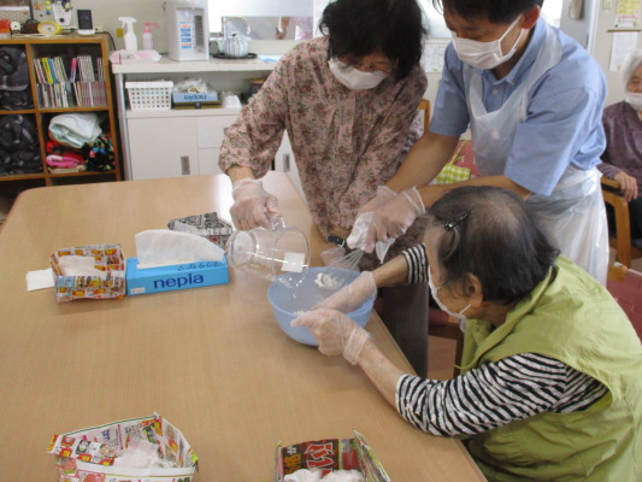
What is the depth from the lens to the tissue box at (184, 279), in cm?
138.7
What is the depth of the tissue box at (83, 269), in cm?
132.9
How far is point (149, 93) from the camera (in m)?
3.27
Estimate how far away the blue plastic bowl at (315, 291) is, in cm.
129.3
